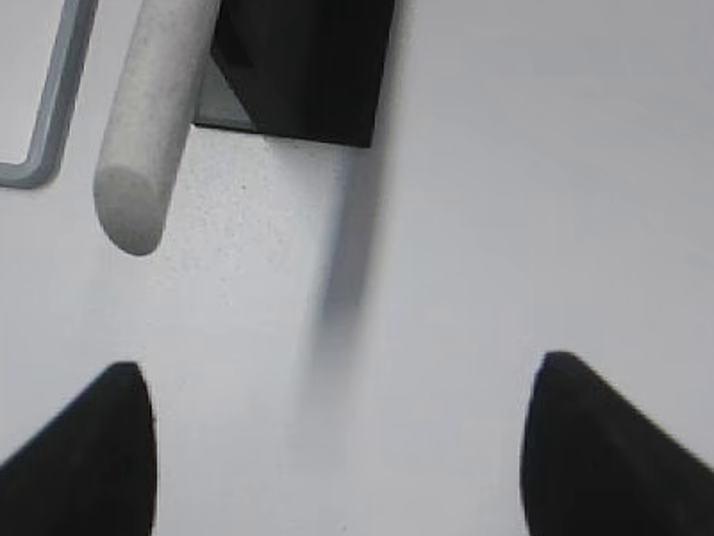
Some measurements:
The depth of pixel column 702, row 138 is 35.1 centimeters.
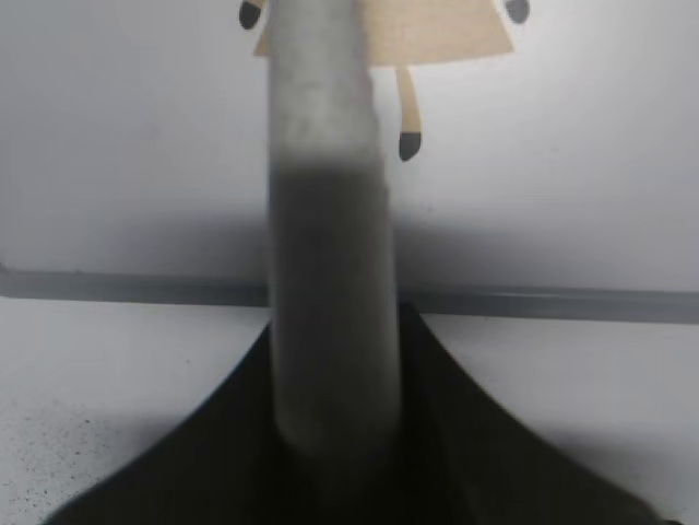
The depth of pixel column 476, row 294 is 13.1 centimeters.
